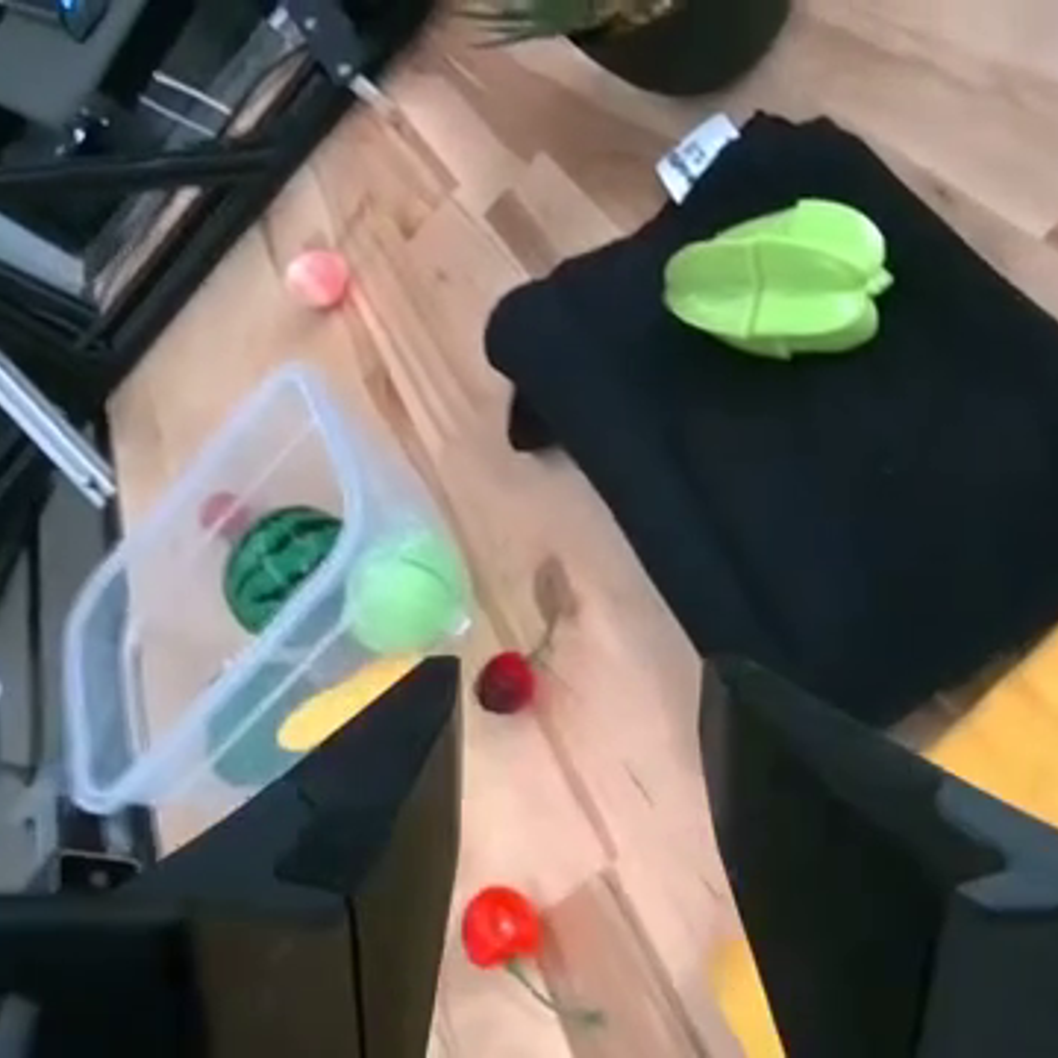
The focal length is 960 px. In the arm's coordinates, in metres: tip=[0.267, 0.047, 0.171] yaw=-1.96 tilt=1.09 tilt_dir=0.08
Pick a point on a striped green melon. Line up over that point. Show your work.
Striped green melon: pixel (286, 545)
Spot straight below the gripper: (1045, 913)
Offset right in the picture ≈ -0.227 m
Offset up in the picture ≈ 0.159 m
Picture right, in the arm's axes = (cos(yaw), sin(yaw)) = (cos(-1.96), sin(-1.96)) = (-0.379, -0.925)
Picture up, in the arm's axes = (-sin(yaw), cos(yaw)) = (0.925, -0.379)
Move = offset right * picture right + offset up * picture up = -0.227 * (-0.379, -0.925) + 0.159 * (0.925, -0.379) = (0.233, 0.150) m
Target = tip + move = (0.267, 0.047) + (0.233, 0.150) = (0.500, 0.197) m
Length of the move = sqrt(0.233^2 + 0.150^2) = 0.277 m
Lined up already (within 0.02 m)? 0.277 >= 0.02, so no
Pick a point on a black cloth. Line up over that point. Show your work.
Black cloth: pixel (880, 501)
Spot straight below the gripper: (1045, 913)
Offset right in the picture ≈ -0.011 m
Offset up in the picture ≈ 0.113 m
Picture right, in the arm's axes = (cos(yaw), sin(yaw)) = (cos(-1.96), sin(-1.96)) = (-0.379, -0.925)
Picture up, in the arm's axes = (-sin(yaw), cos(yaw)) = (0.925, -0.379)
Move = offset right * picture right + offset up * picture up = -0.011 * (-0.379, -0.925) + 0.113 * (0.925, -0.379) = (0.109, -0.033) m
Target = tip + move = (0.267, 0.047) + (0.109, -0.033) = (0.376, 0.014) m
Length of the move = sqrt(0.109^2 + (-0.033)^2) = 0.114 m
Lined up already (within 0.02 m)? 0.114 >= 0.02, so no
